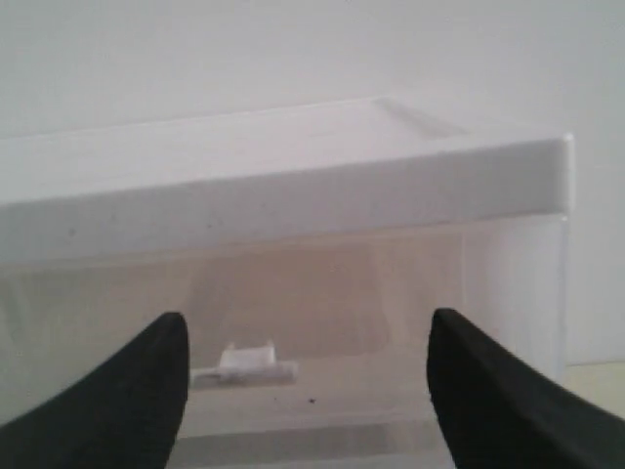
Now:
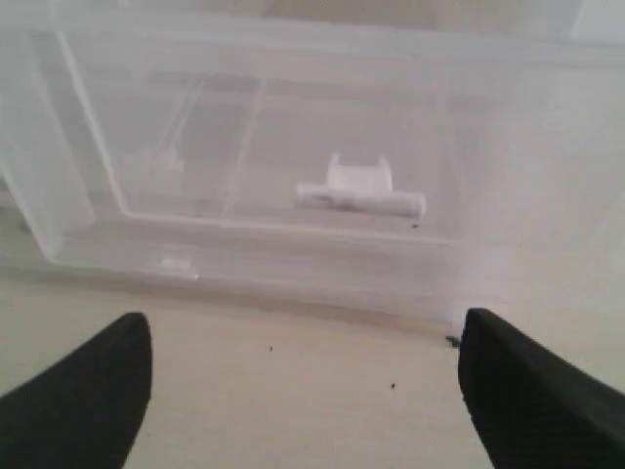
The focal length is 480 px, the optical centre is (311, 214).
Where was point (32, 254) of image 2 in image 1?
out of view
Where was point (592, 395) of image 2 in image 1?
on the gripper
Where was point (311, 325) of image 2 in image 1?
out of view
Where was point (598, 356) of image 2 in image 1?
out of view
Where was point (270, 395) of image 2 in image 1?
out of view
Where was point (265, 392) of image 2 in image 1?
out of view
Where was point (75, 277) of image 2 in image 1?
out of view
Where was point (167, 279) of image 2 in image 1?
out of view
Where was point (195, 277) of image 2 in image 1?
out of view
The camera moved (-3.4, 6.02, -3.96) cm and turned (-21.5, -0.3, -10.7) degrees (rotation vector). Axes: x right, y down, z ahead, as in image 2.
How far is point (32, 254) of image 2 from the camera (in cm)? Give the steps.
In image 1: out of view, so can't triangulate
Depth by eye ≈ 30.1 cm
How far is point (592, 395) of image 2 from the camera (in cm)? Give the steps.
In image 1: it moves with the camera, so can't triangulate
Depth by eye ≈ 8.0 cm
